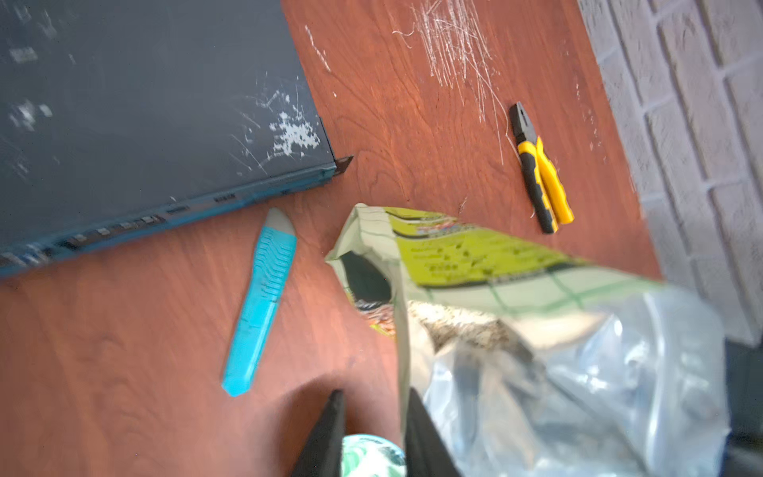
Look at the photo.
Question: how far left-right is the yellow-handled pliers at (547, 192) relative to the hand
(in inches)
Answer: About 9.7 in right, I think.

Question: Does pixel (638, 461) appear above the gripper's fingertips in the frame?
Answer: No.

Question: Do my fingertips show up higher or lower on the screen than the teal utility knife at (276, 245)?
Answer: In the photo, the fingertips appear lower than the teal utility knife at (276, 245).

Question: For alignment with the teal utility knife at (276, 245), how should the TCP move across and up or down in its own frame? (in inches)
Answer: You'd move 3.6 in left and 0.9 in down.

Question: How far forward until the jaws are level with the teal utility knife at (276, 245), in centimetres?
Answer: Looks like 15.9 cm.

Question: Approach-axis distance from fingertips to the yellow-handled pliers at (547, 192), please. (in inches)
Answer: 12.4 in from the fingertips.

